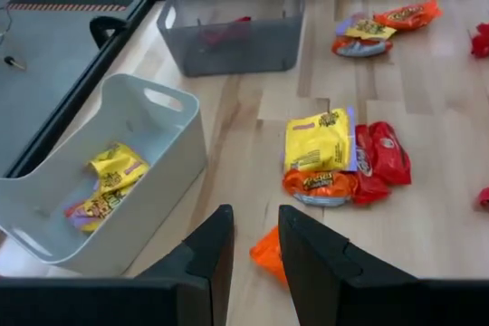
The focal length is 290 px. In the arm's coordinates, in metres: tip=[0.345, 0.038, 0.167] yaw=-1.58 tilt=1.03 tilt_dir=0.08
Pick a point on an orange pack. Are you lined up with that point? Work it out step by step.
Orange pack: at (270, 254)
Where the gripper would land if lowered straight down: (271, 317)
Gap right in the picture ≈ 0.003 m
Gap up in the picture ≈ 0.044 m
Picture right, in the arm's axes = (cos(yaw), sin(yaw)) = (cos(-1.58), sin(-1.58)) = (-0.009, -1.000)
Picture up, in the arm's axes = (-sin(yaw), cos(yaw)) = (1.000, -0.009)
Move = gap right * picture right + gap up * picture up = 0.003 * (-0.009, -1.000) + 0.044 * (1.000, -0.009) = (0.044, -0.003) m
New position = tip + move = (0.345, 0.038) + (0.044, -0.003) = (0.389, 0.035) m
Length of the move = sqrt(0.044^2 + (-0.003)^2) = 0.044 m
Lined up (within 0.02 m)? 0.044 >= 0.02, so no
